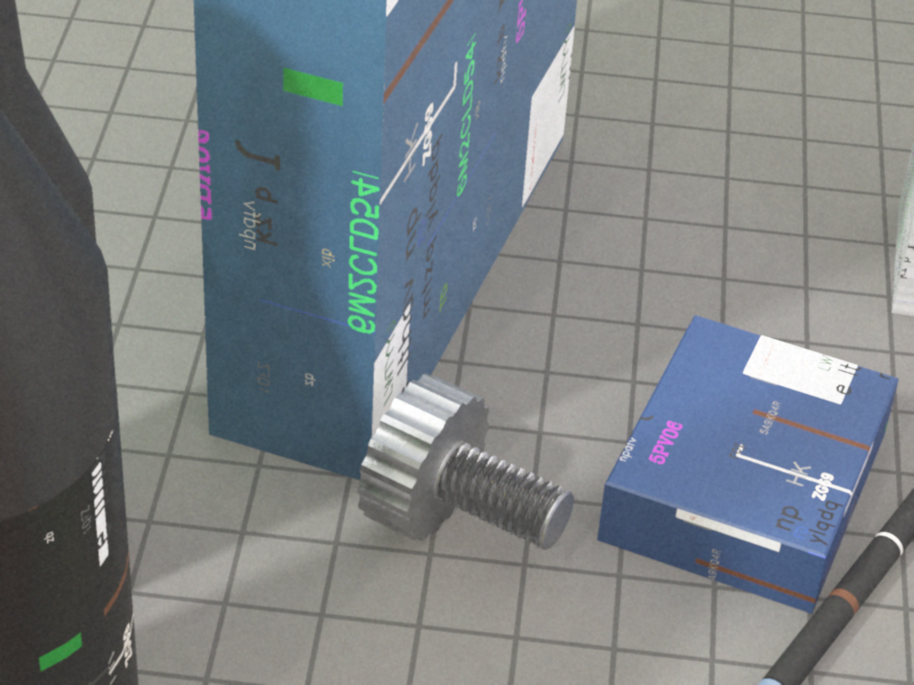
- Depth of the bolt located at column 452, row 470 from the viewer? Roughly is fine.
- Roughly 67 cm.
- Depth of the box located at column 748, row 462 from the viewer? Roughly is fine.
- Roughly 68 cm.
- Depth of the spot at pixel column 779, row 593 from the viewer? Roughly is fine.
- Roughly 67 cm.
